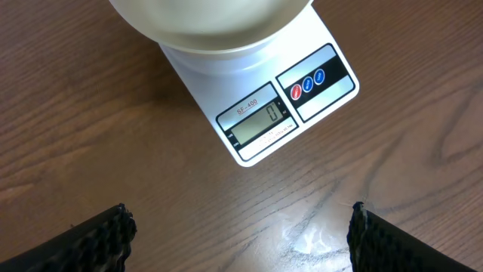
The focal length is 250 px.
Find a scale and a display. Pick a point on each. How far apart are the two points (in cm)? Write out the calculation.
Scale: at (266, 93), depth ≈ 24.7 cm
Display: at (267, 116), depth ≈ 24.9 cm
Gap in the image plane ≈ 2.3 cm
Depth gap = 24.9 − 24.7 = 0.2 cm
Straight-line distance = √(gap in the image plane² + depth gap²) = √(2.3² + 0.2²) = 2.3 cm
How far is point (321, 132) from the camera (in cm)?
26.7
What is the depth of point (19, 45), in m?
0.266
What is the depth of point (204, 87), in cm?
24.4
